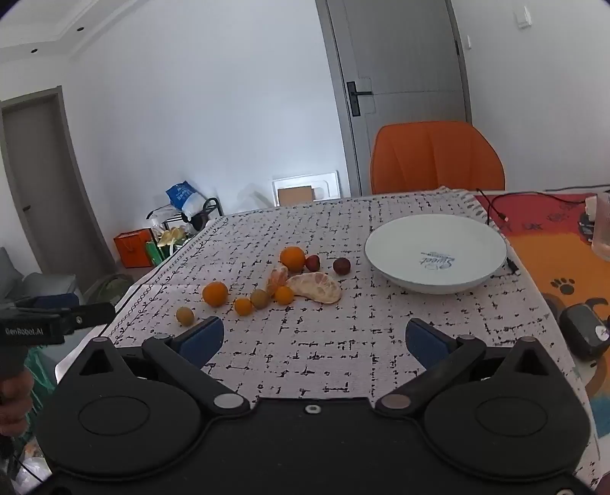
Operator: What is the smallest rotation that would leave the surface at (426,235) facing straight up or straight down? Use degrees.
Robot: 31°
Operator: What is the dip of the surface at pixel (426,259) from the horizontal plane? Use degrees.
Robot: 1°
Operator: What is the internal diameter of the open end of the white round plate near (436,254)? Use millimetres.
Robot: 192 mm
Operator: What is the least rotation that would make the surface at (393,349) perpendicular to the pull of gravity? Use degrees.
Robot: 0°
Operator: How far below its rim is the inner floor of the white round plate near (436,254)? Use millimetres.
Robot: 33 mm
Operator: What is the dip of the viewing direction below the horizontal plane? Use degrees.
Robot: 27°
